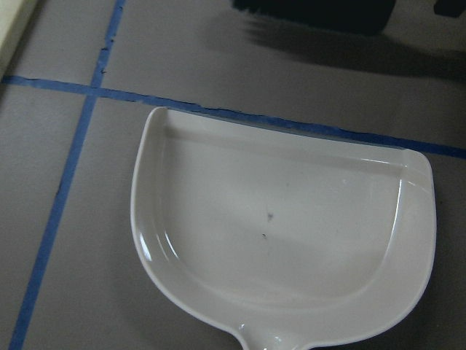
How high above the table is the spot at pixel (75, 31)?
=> around 0.0 cm
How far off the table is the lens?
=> around 28.3 cm
